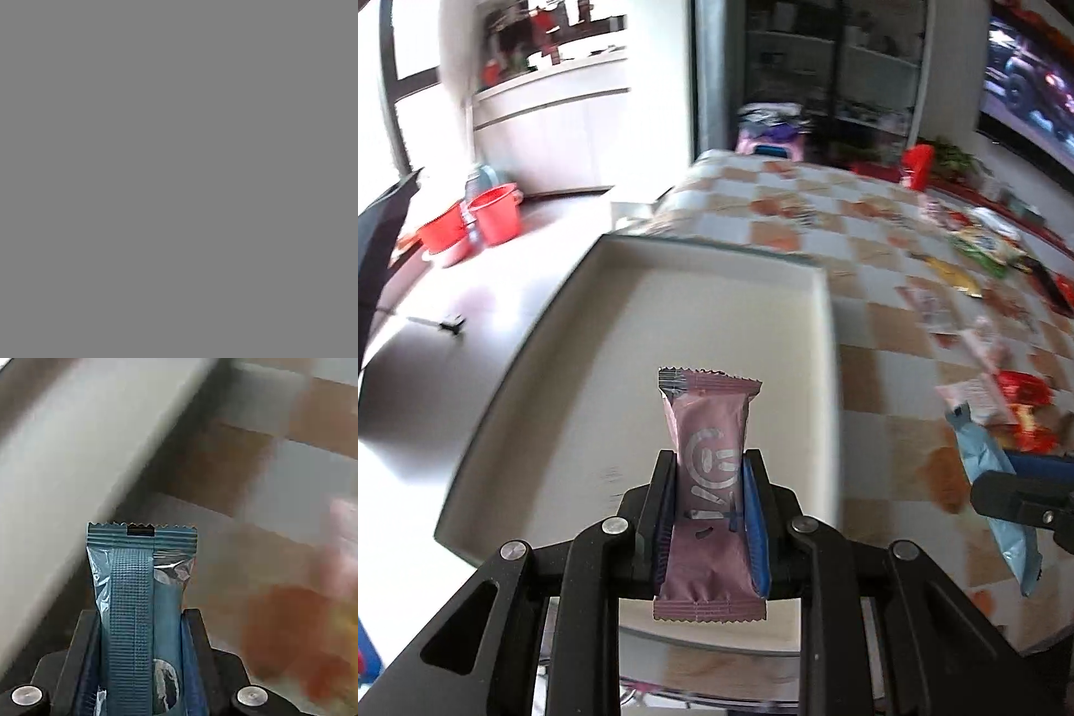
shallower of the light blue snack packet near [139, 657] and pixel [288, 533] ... The light blue snack packet near [139, 657]
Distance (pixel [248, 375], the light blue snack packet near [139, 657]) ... 23.6 centimetres
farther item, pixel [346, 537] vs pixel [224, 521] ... Pixel [224, 521]
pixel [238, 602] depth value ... 20.0 centimetres
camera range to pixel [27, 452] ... 29.2 centimetres
